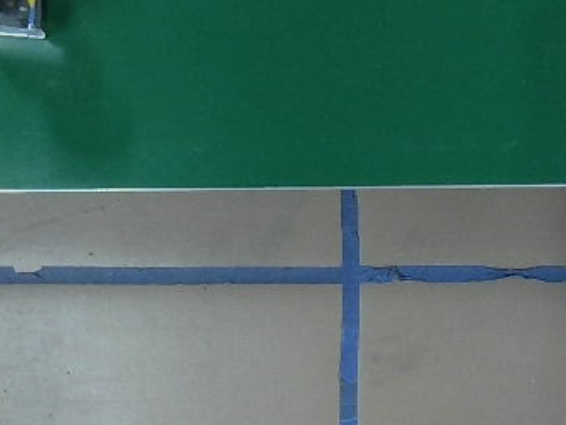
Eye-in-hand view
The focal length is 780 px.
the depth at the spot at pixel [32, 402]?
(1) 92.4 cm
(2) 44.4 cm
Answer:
(2)
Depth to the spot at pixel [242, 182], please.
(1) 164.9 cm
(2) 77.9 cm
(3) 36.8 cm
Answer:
(3)
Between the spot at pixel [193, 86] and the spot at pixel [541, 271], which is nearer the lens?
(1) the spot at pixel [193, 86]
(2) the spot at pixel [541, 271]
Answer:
(1)
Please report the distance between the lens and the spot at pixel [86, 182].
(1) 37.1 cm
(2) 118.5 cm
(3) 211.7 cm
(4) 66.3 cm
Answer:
(1)
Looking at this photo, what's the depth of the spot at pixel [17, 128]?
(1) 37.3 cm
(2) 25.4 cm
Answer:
(1)
